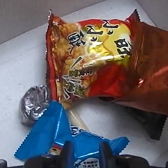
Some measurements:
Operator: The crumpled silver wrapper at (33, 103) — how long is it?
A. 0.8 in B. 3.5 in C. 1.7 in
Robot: C.
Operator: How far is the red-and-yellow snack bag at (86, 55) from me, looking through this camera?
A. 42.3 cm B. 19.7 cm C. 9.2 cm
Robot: B.
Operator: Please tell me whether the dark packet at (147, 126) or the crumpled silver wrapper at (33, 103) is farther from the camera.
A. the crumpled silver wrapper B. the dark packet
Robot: B.
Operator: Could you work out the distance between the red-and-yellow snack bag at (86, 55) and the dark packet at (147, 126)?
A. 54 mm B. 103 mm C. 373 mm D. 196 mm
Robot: B.
